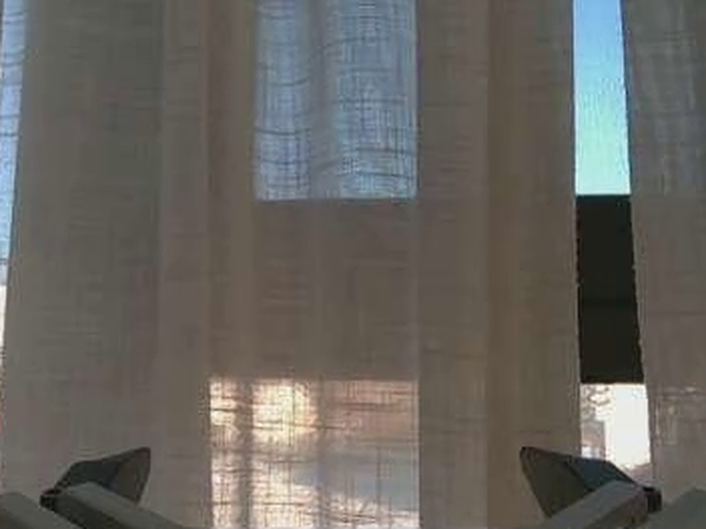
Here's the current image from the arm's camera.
Prompt: Range to the surface at (327, 497)?
Response: 5.55 meters, roughly.

Prompt: Depth to the surface at (476, 511), please.
Response: It's roughly 5.30 meters from the lens.

Prompt: is the camera less than 7.7 meters away from the surface at (299, 511)
Response: yes

